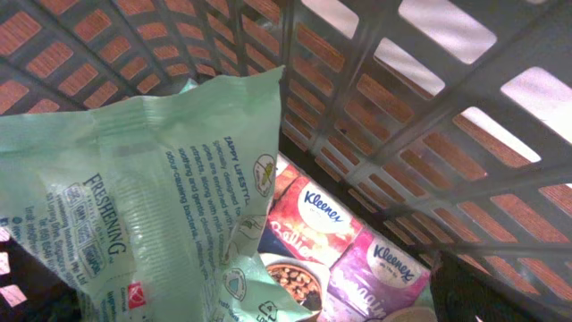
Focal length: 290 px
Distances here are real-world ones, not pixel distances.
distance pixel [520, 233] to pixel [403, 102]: 7.6 centimetres
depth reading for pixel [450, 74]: 8.8 centimetres
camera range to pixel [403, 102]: 11.4 centimetres
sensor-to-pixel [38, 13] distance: 15.8 centimetres
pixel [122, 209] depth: 7.3 centimetres
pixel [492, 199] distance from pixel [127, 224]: 13.3 centimetres
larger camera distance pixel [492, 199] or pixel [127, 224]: Pixel [492, 199]
